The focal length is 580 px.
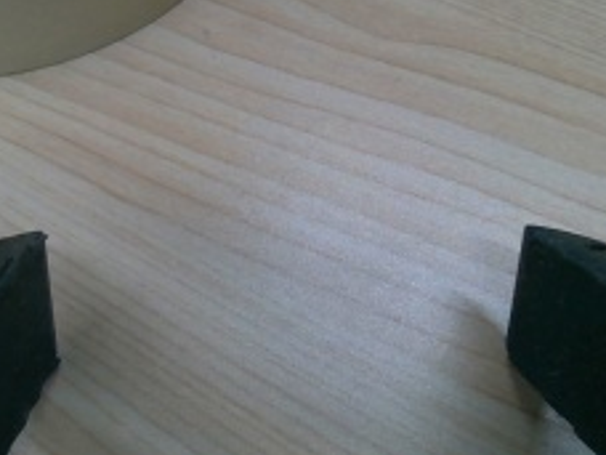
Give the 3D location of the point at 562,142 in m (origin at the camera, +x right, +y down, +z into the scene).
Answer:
(0.054, -0.018, 0.129)

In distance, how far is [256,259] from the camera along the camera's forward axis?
10.9 centimetres

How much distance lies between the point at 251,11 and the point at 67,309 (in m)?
0.083

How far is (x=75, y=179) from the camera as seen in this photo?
0.369ft

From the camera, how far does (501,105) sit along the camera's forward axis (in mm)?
132

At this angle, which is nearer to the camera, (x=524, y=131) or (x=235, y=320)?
(x=235, y=320)

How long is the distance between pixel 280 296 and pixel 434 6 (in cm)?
8.5

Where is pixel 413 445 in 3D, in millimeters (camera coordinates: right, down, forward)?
(17, 35, 96)

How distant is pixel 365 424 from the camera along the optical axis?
0.097 m

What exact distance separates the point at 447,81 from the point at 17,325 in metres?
0.104

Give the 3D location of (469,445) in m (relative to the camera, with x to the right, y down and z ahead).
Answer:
(0.026, 0.035, 0.098)

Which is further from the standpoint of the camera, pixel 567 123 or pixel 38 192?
pixel 567 123

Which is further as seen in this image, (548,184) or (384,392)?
(548,184)

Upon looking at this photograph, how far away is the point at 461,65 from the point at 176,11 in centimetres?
6.8

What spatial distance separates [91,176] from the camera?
0.113 m

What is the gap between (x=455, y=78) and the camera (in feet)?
0.440

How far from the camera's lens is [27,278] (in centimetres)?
7.2

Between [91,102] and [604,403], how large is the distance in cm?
10.7

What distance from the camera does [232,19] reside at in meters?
0.137

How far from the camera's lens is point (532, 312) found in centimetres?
8.6

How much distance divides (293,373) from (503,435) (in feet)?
0.116
